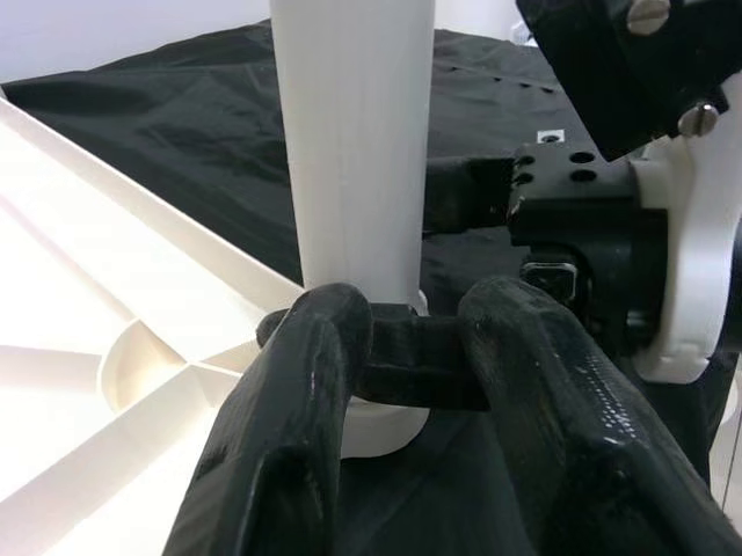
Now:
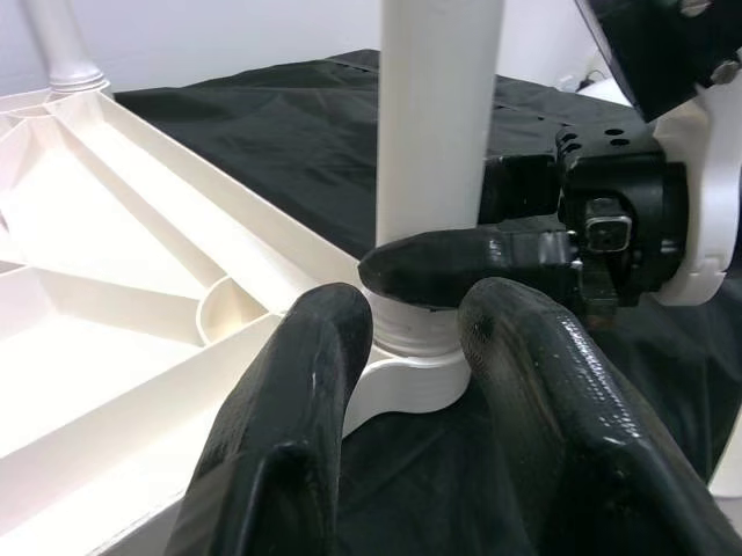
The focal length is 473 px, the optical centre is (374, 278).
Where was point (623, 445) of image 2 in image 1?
on the gripper
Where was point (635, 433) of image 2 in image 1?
on the gripper
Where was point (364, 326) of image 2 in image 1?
on the gripper
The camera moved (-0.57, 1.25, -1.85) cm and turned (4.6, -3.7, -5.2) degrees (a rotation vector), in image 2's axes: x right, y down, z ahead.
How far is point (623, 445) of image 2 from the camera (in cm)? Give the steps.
In image 1: it moves with the camera, so can't triangulate
Estimated depth ~ 5.4 cm
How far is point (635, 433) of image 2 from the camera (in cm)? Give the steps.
In image 1: it moves with the camera, so can't triangulate
Estimated depth ~ 5.5 cm
